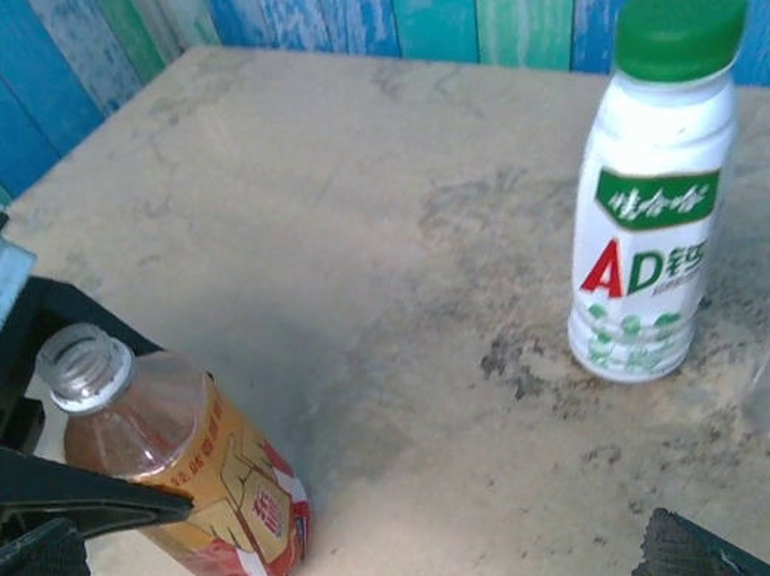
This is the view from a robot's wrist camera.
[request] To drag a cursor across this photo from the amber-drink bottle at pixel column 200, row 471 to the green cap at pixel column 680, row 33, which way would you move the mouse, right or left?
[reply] right
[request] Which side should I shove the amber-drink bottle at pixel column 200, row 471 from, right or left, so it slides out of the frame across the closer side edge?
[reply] right
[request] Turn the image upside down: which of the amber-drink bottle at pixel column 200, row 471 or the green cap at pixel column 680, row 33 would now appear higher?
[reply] the amber-drink bottle
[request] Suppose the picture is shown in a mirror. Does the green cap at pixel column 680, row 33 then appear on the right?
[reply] no
